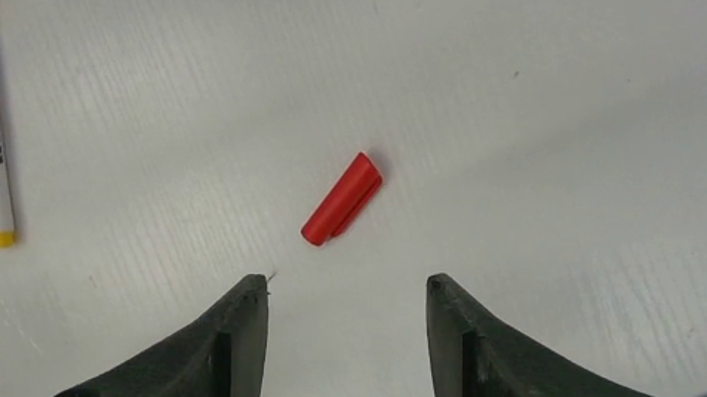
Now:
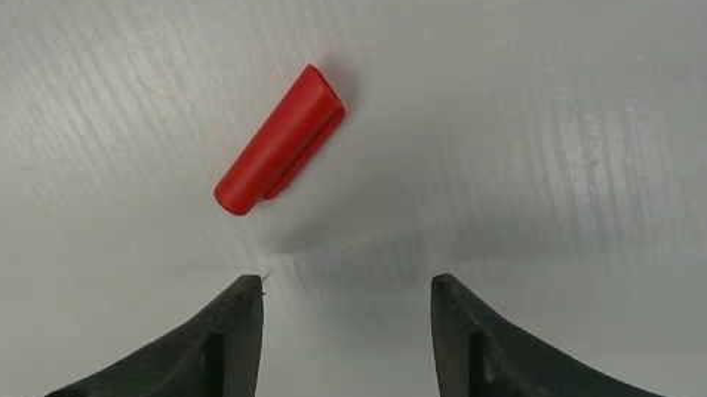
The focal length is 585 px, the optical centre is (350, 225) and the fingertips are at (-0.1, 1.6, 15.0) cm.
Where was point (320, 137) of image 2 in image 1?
[368, 196]
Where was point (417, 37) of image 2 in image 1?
[425, 137]
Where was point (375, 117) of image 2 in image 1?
[401, 184]
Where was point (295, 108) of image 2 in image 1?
[351, 177]
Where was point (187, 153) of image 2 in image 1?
[284, 209]
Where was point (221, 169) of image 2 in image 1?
[305, 216]
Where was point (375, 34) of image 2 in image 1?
[400, 135]
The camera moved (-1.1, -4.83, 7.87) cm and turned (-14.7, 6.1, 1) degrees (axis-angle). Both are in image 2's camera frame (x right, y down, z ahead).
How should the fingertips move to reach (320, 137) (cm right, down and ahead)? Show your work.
Match in image 1: (368, 196)
Lens distortion: small
With the camera's turn undone = (368, 196) rotated by (14.7, -6.1, -1) degrees = (303, 40)
Disparity in y = 40 − 137 = -97 px
Pixels from centre = 40 − 225 = -185 px
Depth = (focal length × move down − pixels from centre × move ahead) / disparity = (585 × (-4.83) − (-185) × 7.87) / (-97) = (-2825.55 − (-1455.95)) / (-97) = -1369.6 / (-97) = 14.1 cm
Right of the camera = (x − centre x) × depth / focal length = (320 − 350) × 14.1 / 585 = -0.7 cm
Down from the camera = (y − centre y) × depth / focal length = (137 − 225) × 14.1 / 585 = -2.1 cm
From the fingertips = (right, down, depth) − fingertips = (-0.7, -2.1, 14.1) − (-0.1, 1.6, 15.0) = (-0.6, -3.7, -0.9) cm
Is that point where the fingertips would close? no
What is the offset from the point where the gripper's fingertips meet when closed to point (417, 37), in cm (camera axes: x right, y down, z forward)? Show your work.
Match in image 1: (425, 137)
Lens distortion: small
With the camera's turn undone = (425, 137) rotated by (14.7, -6.1, -1) degrees = (362, -26)
Disparity in y = -26 − 37 = -63 px
Pixels from centre = -26 − 225 = -251 px
Depth = (focal length × move down − pixels from centre × move ahead) / disparity = (585 × (-4.83) − (-251) × 7.87) / (-63) = (-2825.55 − (-1975.37)) / (-63) = -850.18 / (-63) = 13.5 cm
Right of the camera = (x − centre x) × depth / focal length = (417 − 350) × 13.5 / 585 = 1.5 cm
Down from the camera = (y − centre y) × depth / focal length = (37 − 225) × 13.5 / 585 = -4.3 cm
From the fingertips = (right, down, depth) − fingertips = (1.5, -4.3, 13.5) − (-0.1, 1.6, 15.0) = (1.6, -5.9, -1.5) cm
Is that point where the fingertips would close? no
